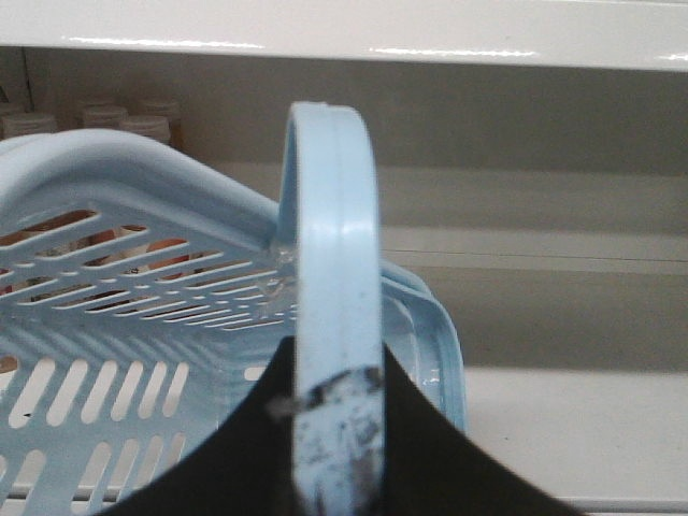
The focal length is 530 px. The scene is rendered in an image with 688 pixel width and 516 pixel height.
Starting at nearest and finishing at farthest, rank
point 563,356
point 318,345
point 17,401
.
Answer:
1. point 318,345
2. point 17,401
3. point 563,356

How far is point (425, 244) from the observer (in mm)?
663

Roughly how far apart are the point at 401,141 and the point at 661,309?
13.51 inches

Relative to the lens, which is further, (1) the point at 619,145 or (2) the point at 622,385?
(1) the point at 619,145

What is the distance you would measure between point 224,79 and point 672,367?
1.691ft

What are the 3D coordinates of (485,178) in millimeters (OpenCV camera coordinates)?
(183, -65, 627)

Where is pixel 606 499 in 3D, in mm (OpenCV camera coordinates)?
(184, 177, 353)

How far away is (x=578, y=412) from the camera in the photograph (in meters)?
0.43

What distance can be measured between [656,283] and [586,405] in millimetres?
289

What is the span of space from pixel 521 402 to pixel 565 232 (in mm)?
292

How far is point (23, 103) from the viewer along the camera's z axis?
54.6cm

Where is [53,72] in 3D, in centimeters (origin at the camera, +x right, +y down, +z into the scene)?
(-28.0, -16.3, 53.9)

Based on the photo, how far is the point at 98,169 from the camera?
118 millimetres

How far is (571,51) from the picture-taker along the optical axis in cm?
22.0

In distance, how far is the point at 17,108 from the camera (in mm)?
540

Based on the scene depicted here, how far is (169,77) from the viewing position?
54.4cm

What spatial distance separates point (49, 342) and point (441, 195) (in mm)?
479

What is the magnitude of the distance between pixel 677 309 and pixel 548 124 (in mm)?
251

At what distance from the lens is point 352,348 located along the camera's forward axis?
8.1 centimetres

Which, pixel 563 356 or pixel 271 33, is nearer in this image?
pixel 271 33

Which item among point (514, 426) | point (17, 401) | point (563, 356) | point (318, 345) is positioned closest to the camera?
point (318, 345)

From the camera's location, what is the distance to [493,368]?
47.0 cm

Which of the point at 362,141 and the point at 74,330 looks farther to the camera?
the point at 74,330
